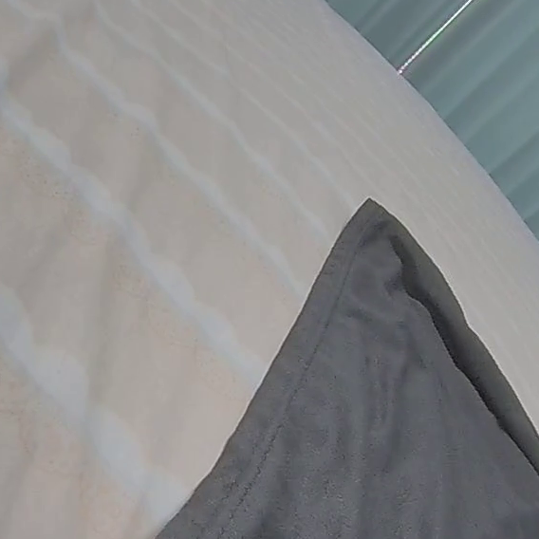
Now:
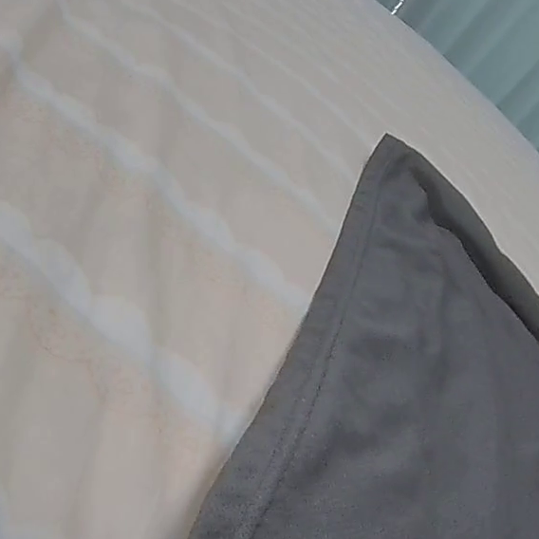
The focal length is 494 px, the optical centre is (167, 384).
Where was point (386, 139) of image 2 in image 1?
[368, 204]
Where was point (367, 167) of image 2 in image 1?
[345, 231]
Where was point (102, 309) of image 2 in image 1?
[41, 361]
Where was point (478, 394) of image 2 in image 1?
[427, 474]
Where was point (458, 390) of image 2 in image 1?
[406, 469]
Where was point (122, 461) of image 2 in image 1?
[39, 521]
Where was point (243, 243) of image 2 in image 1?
[201, 301]
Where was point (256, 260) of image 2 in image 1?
[213, 320]
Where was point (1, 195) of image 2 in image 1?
out of view
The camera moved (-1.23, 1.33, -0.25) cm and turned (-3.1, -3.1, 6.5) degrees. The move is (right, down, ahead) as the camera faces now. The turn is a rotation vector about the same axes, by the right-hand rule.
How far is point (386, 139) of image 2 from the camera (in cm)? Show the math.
Same point in image 1: (368, 204)
Lens distortion: too large to triangulate
Depth by eye ≈ 34.0 cm
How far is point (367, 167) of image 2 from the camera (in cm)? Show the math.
Same point in image 1: (345, 231)
Lens distortion: too large to triangulate
Depth by eye ≈ 31.2 cm
